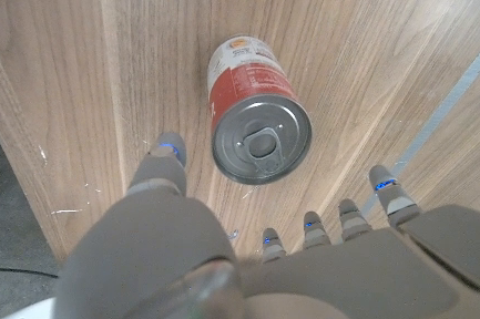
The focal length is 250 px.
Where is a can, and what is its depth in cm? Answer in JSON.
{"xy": [261, 124], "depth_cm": 15.5}
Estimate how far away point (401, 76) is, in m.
0.255
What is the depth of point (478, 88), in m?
0.277
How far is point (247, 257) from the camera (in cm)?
45.4
